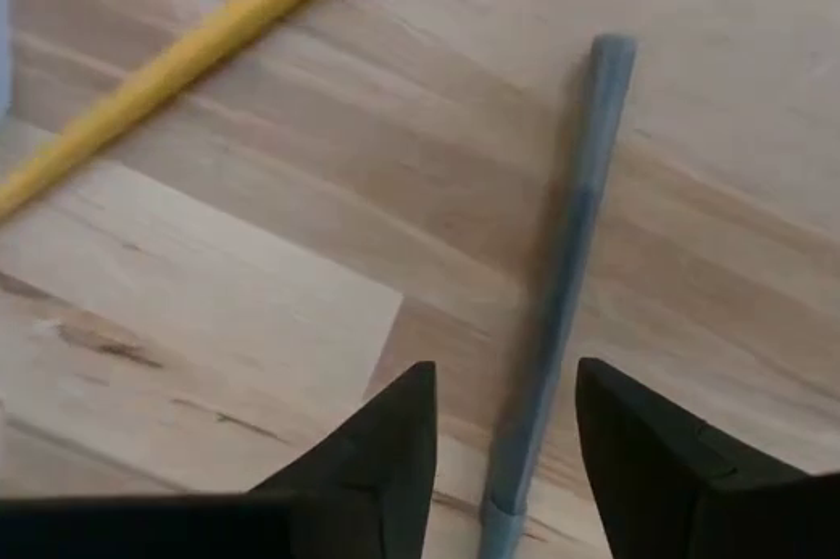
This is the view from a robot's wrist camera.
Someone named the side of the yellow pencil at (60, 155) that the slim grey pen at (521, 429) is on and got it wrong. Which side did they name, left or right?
left
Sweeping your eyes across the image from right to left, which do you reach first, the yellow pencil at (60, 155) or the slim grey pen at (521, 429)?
the slim grey pen
